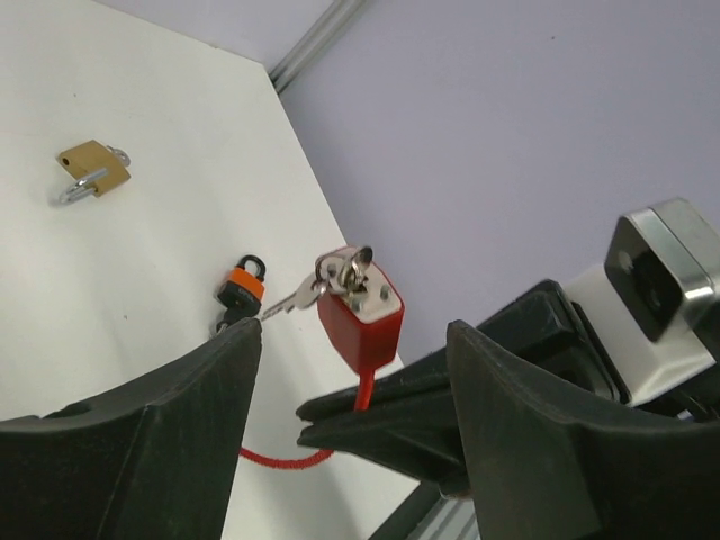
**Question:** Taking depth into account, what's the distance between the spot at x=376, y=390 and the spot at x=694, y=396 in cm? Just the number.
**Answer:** 15.5

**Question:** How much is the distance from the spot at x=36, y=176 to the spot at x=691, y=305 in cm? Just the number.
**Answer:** 47.1

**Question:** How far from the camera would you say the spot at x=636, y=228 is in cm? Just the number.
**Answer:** 15.6

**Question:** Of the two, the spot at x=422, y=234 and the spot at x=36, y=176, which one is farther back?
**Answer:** spot at x=422, y=234

